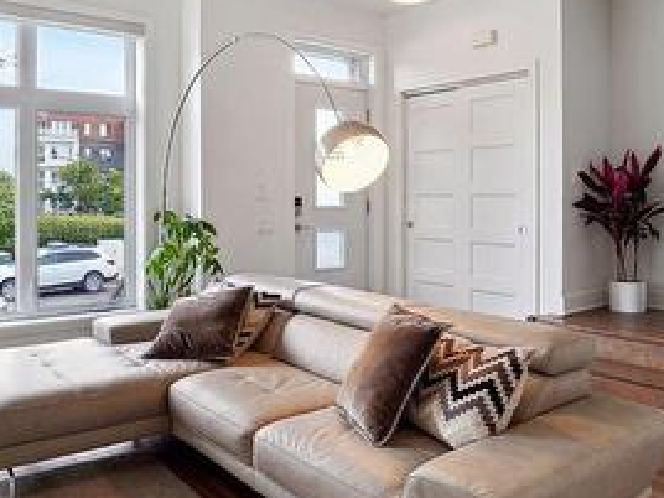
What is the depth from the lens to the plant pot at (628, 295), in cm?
443.8
